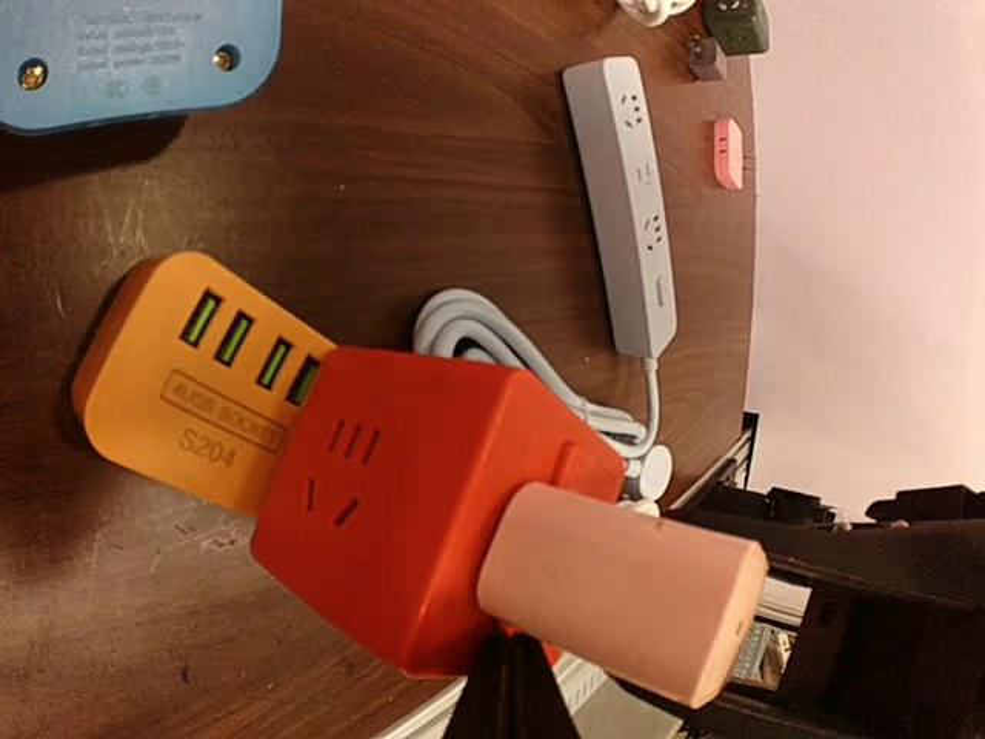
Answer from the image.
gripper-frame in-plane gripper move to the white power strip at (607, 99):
right 4.7 cm, up 12.1 cm
